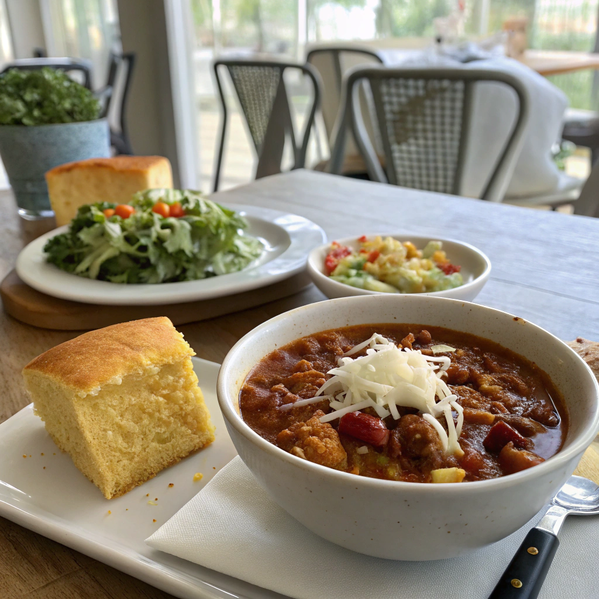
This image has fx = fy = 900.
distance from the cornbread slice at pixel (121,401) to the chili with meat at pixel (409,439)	14.0 cm
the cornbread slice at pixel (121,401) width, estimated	8.1 cm
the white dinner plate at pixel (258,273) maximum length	20.3 cm
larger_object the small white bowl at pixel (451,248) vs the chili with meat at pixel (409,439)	the chili with meat
